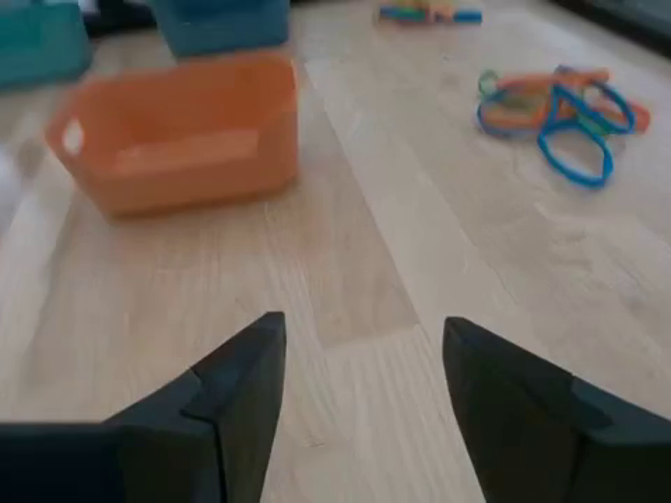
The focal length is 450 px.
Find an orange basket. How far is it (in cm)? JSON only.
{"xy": [179, 133], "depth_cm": 34.8}
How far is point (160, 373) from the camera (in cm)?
20.7
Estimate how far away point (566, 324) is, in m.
0.204
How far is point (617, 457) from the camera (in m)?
0.054
